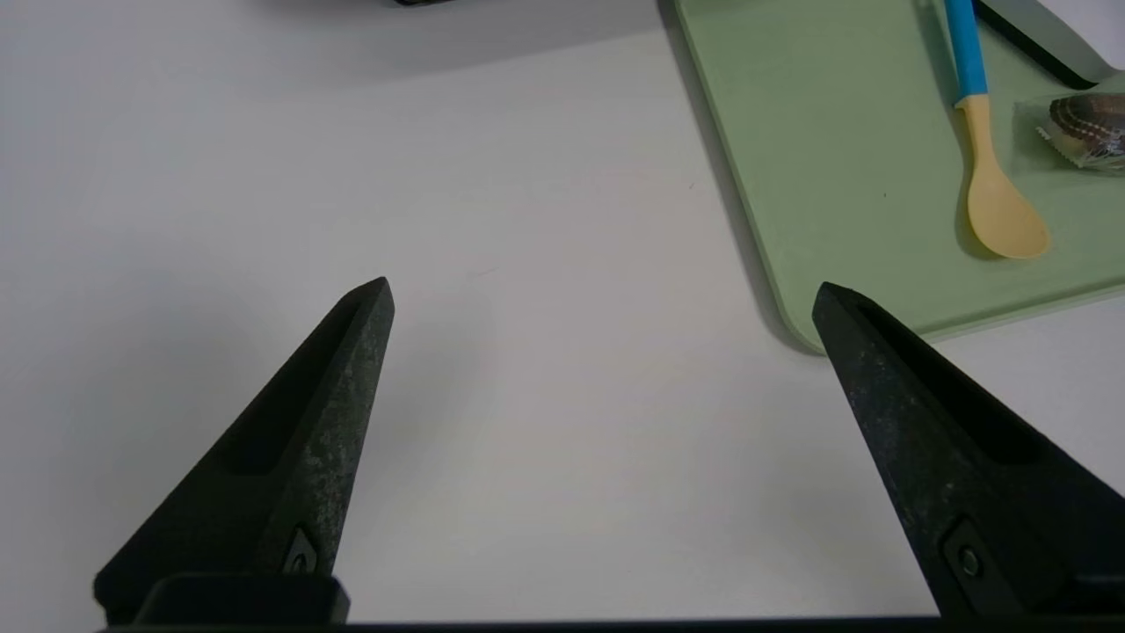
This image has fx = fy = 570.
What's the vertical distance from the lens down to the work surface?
29.6 cm
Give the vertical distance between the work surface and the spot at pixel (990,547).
21.9 cm
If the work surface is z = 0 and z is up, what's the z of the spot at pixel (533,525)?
0.0 cm
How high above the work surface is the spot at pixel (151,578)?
22.9 cm
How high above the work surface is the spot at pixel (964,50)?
1.7 cm
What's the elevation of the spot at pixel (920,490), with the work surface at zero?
20.4 cm
